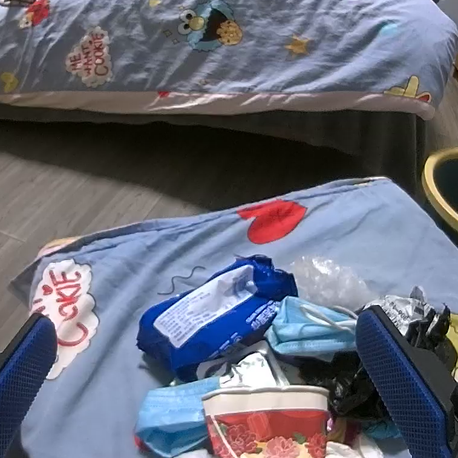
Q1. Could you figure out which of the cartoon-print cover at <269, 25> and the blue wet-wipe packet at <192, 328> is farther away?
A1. The cartoon-print cover.

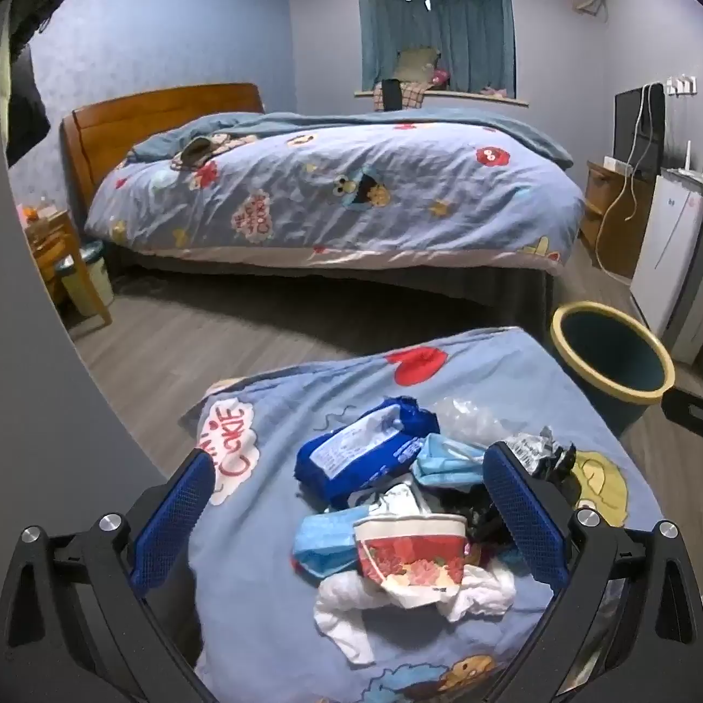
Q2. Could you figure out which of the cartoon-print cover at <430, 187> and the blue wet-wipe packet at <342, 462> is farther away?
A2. The cartoon-print cover.

